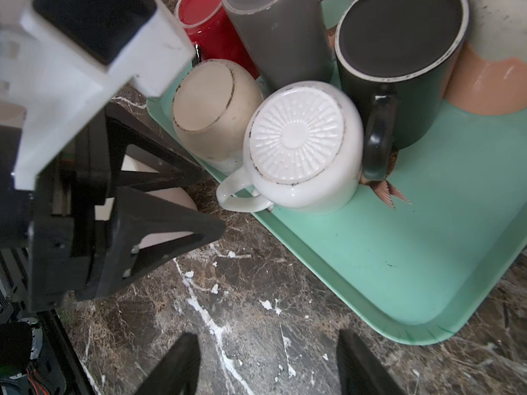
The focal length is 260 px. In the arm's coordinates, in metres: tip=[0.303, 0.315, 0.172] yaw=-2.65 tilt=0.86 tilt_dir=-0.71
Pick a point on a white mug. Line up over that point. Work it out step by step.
White mug: pixel (303, 142)
Where the gripper would land: (334, 311)
Gap right in the picture ≈ 0.003 m
Gap up in the picture ≈ 0.111 m
Picture right, in the arm's axes = (cos(yaw), sin(yaw)) = (cos(-2.65), sin(-2.65)) = (-0.882, -0.472)
Picture up, in the arm's axes = (-sin(yaw), cos(yaw)) = (0.472, -0.882)
Move = gap right · picture right + gap up · picture up = 0.003 · (-0.882, -0.472) + 0.111 · (0.472, -0.882) = (0.050, -0.099) m
Target = tip + move = (0.303, 0.315) + (0.050, -0.099) = (0.353, 0.216) m
Distance to move = √(0.050² + (-0.099)²) = 0.111 m
Lined up already (within 0.02 m)? 0.111 ≥ 0.02, so no
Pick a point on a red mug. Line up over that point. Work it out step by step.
Red mug: pixel (208, 26)
Where the gripper would land: (334, 311)
Gap right in the picture ≈ -0.090 m
Gap up in the picture ≈ 0.254 m
Picture right, in the arm's axes = (cos(yaw), sin(yaw)) = (cos(-2.65), sin(-2.65)) = (-0.882, -0.472)
Picture up, in the arm's axes = (-sin(yaw), cos(yaw)) = (0.472, -0.882)
Move = gap right · picture right + gap up · picture up = -0.090 · (-0.882, -0.472) + 0.254 · (0.472, -0.882) = (0.199, -0.182) m
Target = tip + move = (0.303, 0.315) + (0.199, -0.182) = (0.502, 0.133) m
Distance to move = √(0.199² + (-0.182)²) = 0.270 m
Lined up already (within 0.02 m)? 0.270 ≥ 0.02, so no
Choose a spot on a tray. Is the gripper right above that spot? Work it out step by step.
Tray: pixel (413, 264)
Where the gripper would land: (334, 311)
Gap right in the picture ≈ 0.069 m
Gap up in the picture ≈ 0.037 m
Picture right, in the arm's axes = (cos(yaw), sin(yaw)) = (cos(-2.65), sin(-2.65)) = (-0.882, -0.472)
Picture up, in the arm's axes = (-sin(yaw), cos(yaw)) = (0.472, -0.882)
Move = gap right · picture right + gap up · picture up = 0.069 · (-0.882, -0.472) + 0.037 · (0.472, -0.882) = (-0.043, -0.065) m
Target = tip + move = (0.303, 0.315) + (-0.043, -0.065) = (0.260, 0.250) m
Distance to move = √((-0.043)² + (-0.065)²) = 0.078 m
Lined up (within 0.02 m)? 0.078 ≥ 0.02, so no
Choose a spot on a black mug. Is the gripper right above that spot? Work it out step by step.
Black mug: pixel (401, 32)
Where the gripper would land: (334, 311)
Gap right in the picture ≈ 0.073 m
Gap up in the picture ≈ 0.166 m
Picture right, in the arm's axes = (cos(yaw), sin(yaw)) = (cos(-2.65), sin(-2.65)) = (-0.882, -0.472)
Picture up, in the arm's axes = (-sin(yaw), cos(yaw)) = (0.472, -0.882)
Move = gap right · picture right + gap up · picture up = 0.073 · (-0.882, -0.472) + 0.166 · (0.472, -0.882) = (0.014, -0.181) m
Target = tip + move = (0.303, 0.315) + (0.014, -0.181) = (0.317, 0.134) m
Distance to move = √(0.014² + (-0.181)²) = 0.182 m
Lined up (within 0.02 m)? 0.182 ≥ 0.02, so no
